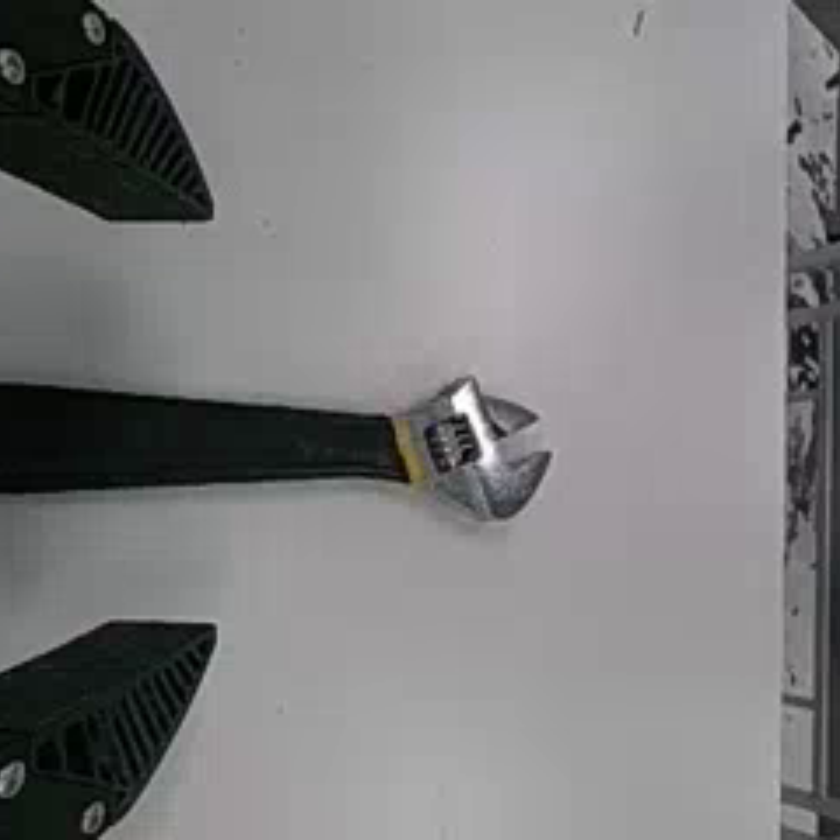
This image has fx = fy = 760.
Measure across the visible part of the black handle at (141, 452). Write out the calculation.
Real size ≈ 2.2 cm
Edges: (141, 397), (141, 484)
Apparent size = 484 − 397 = 87 px
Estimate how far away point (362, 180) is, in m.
0.252
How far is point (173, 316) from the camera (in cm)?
20.8
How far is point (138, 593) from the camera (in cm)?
19.6
